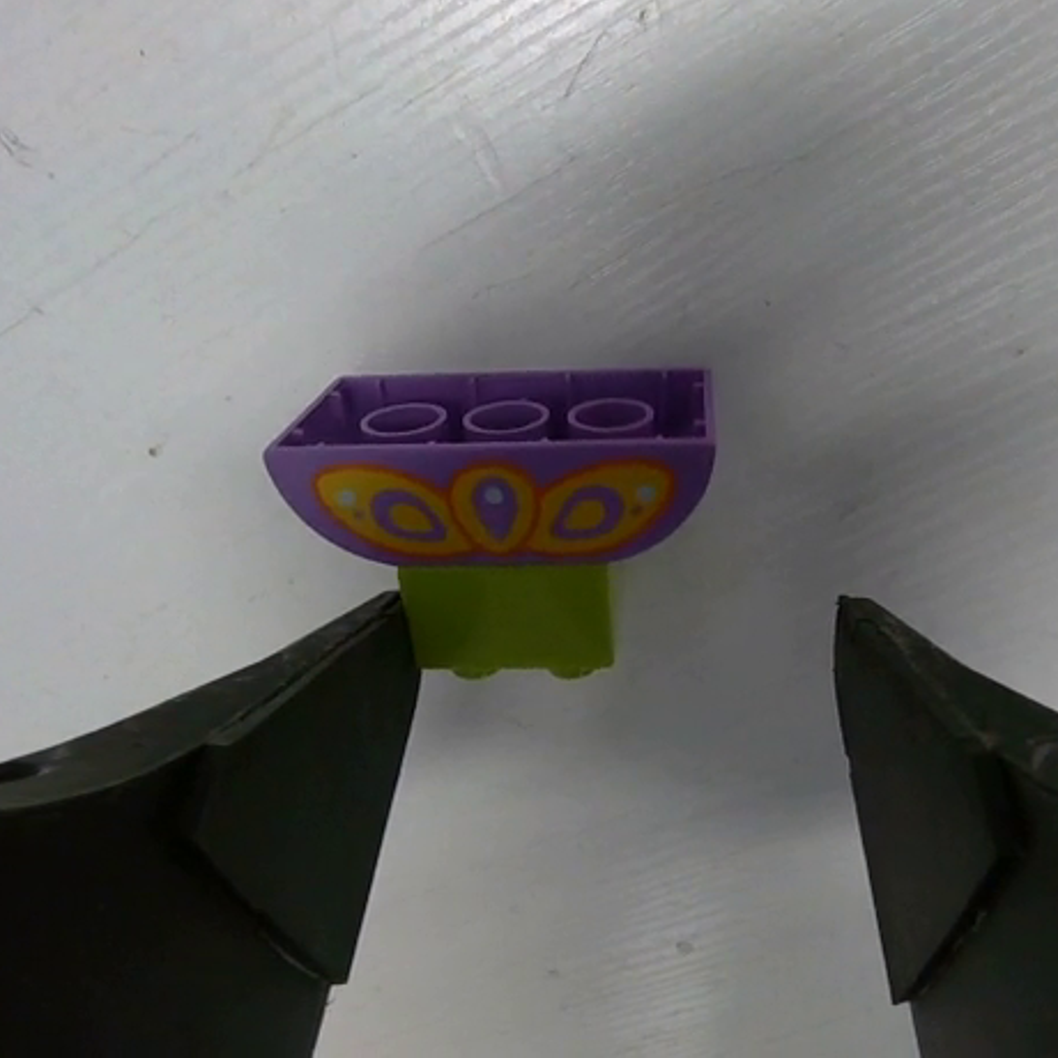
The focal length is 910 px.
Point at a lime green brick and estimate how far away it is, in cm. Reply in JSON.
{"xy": [481, 622], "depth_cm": 14.4}
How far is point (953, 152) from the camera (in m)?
0.133
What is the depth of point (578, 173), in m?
0.136
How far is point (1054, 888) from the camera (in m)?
0.067
